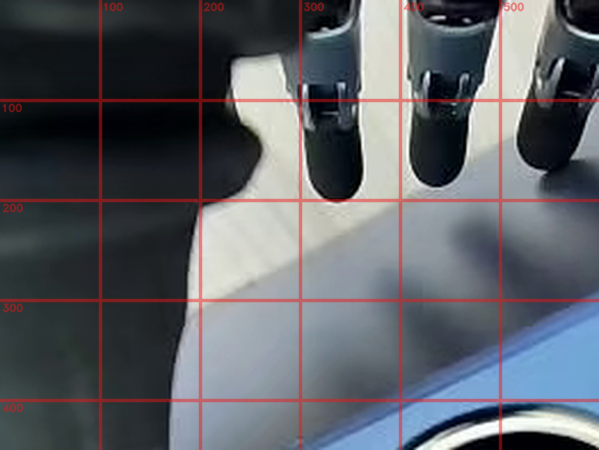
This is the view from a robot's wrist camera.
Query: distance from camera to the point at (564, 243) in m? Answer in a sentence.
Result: The range from the camera to the point at (564, 243) is 0.116 metres.
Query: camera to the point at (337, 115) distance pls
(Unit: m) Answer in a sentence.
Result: Along the camera's viewing axis, the point at (337, 115) is 0.164 metres out.
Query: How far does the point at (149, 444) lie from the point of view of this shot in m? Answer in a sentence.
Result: Seen from the camera, the point at (149, 444) lies at a depth of 0.064 metres.
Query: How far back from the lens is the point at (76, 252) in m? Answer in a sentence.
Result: The camera sees the point at (76, 252) at a depth of 0.051 metres.
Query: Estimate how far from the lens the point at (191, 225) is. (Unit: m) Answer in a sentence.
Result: The picture puts the point at (191, 225) at a depth of 0.062 metres.
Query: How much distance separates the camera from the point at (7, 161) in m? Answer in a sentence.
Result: In camera coordinates, the point at (7, 161) has a depth of 0.047 metres.
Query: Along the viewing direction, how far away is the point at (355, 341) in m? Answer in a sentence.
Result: From where the picture was taken, the point at (355, 341) is about 0.117 metres away.
